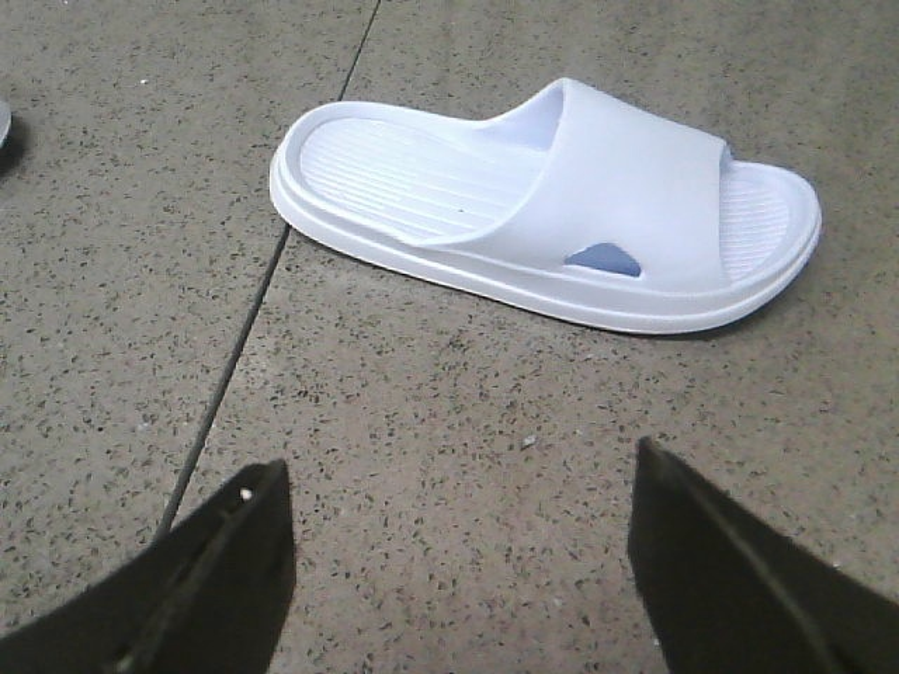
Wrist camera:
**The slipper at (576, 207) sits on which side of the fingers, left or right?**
I'm going with right.

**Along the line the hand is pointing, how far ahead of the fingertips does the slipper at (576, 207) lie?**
Close to 6.8 inches.

